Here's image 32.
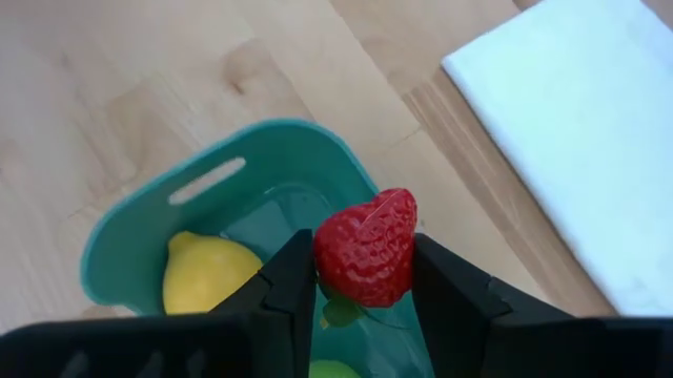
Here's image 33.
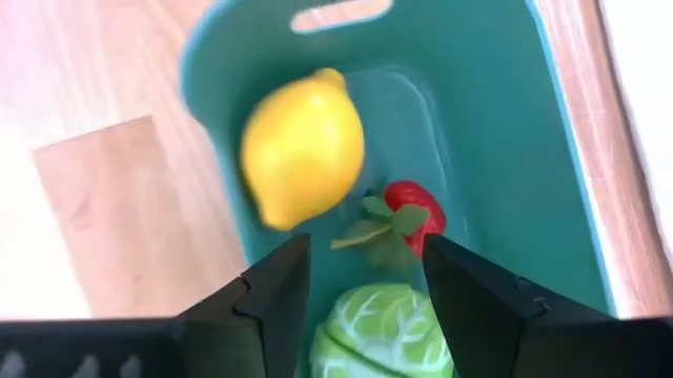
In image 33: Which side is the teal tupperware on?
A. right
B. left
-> A. right
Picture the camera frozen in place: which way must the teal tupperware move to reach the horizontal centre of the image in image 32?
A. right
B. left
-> A. right
